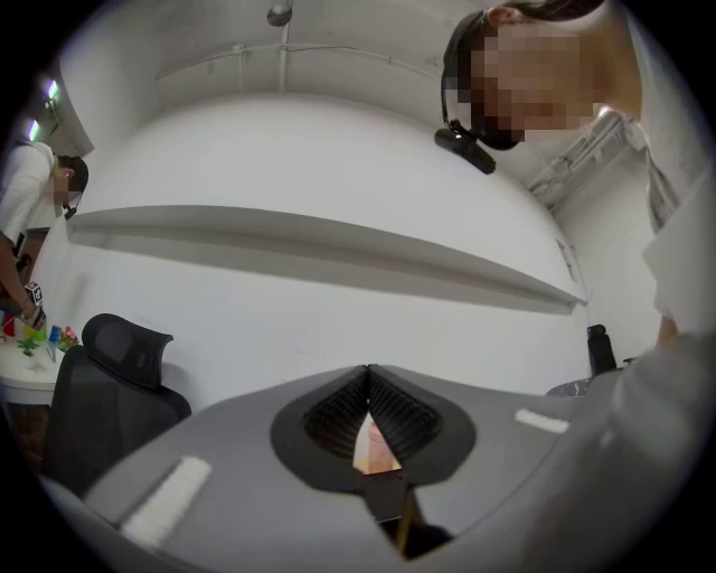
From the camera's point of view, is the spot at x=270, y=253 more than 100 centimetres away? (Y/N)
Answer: N.
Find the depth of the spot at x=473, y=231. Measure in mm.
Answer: Roughly 708 millimetres.
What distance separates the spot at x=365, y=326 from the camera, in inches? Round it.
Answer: Roughly 24 inches.
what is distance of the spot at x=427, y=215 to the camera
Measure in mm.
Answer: Roughly 649 millimetres.
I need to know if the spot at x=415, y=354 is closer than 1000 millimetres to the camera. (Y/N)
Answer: Y.
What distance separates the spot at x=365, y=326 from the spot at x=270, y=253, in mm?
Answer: Roughly 470 millimetres.
